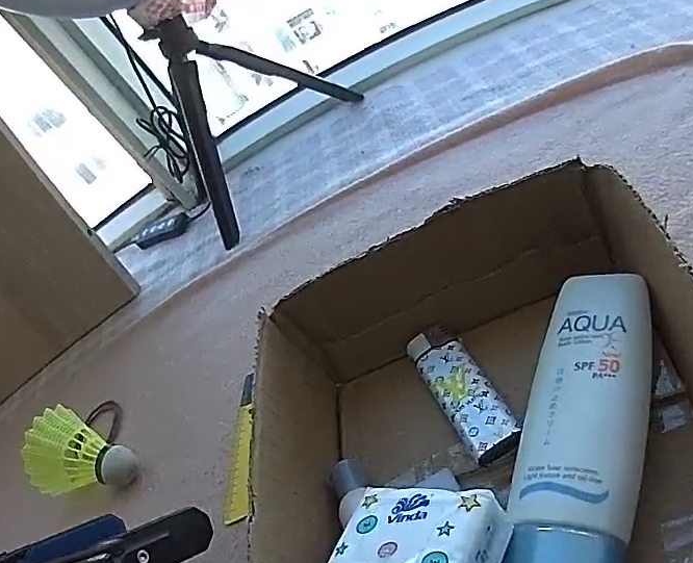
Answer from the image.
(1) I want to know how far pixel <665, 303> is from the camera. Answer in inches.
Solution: 8.9 inches.
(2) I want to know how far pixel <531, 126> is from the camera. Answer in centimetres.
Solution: 42.2 centimetres.
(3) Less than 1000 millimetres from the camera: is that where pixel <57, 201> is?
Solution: Yes.
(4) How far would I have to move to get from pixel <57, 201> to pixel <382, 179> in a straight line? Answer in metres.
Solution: 0.284 metres.
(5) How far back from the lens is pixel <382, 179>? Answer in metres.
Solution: 0.467 metres.
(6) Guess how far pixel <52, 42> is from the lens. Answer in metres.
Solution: 0.518 metres.
